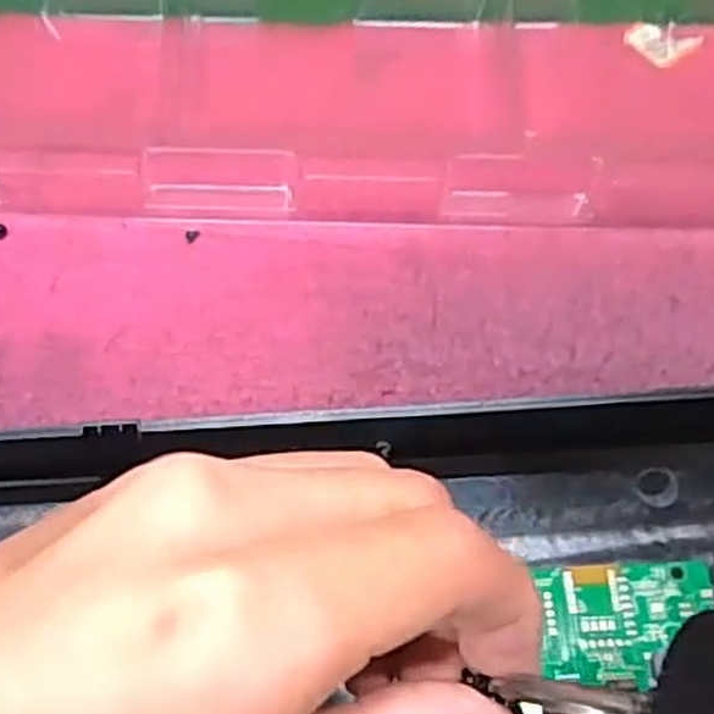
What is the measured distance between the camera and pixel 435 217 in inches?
12.74

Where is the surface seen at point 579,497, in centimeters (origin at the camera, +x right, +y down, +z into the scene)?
(6.7, 4.4, 28.4)

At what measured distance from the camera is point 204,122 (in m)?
0.327

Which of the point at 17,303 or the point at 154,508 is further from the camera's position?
the point at 17,303

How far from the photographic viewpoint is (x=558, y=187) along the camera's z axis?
0.333 m

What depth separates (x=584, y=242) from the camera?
327mm

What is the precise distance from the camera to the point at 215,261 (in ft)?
1.007

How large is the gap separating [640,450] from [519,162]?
10.9 centimetres

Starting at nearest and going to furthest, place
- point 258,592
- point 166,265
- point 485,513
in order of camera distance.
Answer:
1. point 258,592
2. point 485,513
3. point 166,265

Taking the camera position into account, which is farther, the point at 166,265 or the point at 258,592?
the point at 166,265

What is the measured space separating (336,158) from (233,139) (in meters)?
0.037

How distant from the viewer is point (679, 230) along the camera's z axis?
0.333 metres

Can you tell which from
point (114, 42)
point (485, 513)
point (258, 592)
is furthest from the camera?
point (114, 42)

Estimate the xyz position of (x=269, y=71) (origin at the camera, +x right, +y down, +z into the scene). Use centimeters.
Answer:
(-3.4, -10.3, 34.2)

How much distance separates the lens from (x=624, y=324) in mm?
317

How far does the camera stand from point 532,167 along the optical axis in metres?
0.334

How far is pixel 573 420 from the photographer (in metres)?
0.295

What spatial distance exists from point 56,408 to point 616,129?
0.218 m

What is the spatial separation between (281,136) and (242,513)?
0.726ft

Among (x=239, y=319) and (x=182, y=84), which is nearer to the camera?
(x=239, y=319)

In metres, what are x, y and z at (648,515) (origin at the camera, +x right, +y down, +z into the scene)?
(0.087, 0.049, 0.284)

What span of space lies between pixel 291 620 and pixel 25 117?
0.853 feet

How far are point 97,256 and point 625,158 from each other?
18.5cm
